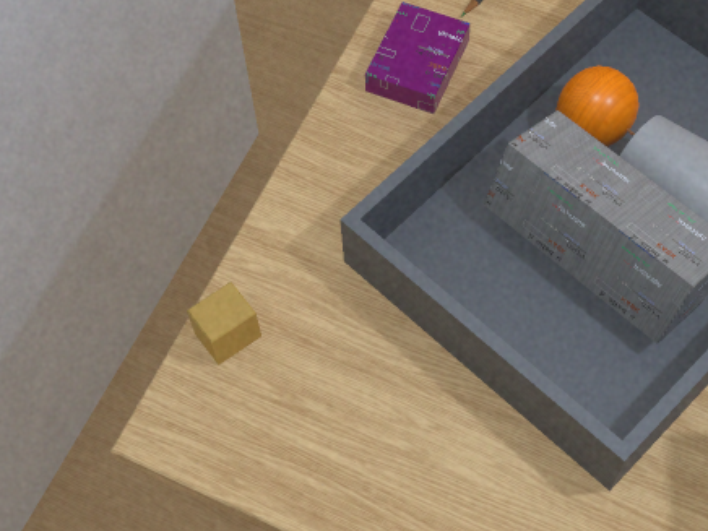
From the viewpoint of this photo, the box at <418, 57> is 1174 mm away.
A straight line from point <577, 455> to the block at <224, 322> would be 304 mm long.
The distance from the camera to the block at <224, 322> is 1035 mm.
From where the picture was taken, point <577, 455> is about 1008 mm away.
